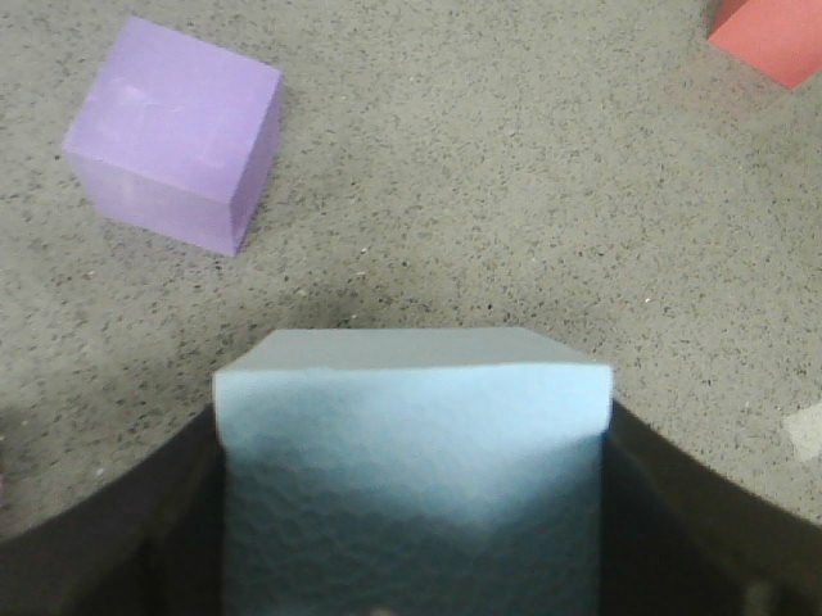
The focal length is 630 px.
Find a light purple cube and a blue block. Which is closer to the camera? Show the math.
Light purple cube: at (172, 140), depth ≈ 22.5 cm
Blue block: at (415, 467), depth ≈ 9.2 cm
Comparison: 9.2 < 22.5
Answer: blue block
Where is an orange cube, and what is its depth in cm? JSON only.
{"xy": [775, 35], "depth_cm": 36.6}
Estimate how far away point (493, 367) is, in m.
0.09
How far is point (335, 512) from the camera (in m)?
0.09
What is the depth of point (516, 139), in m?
0.33
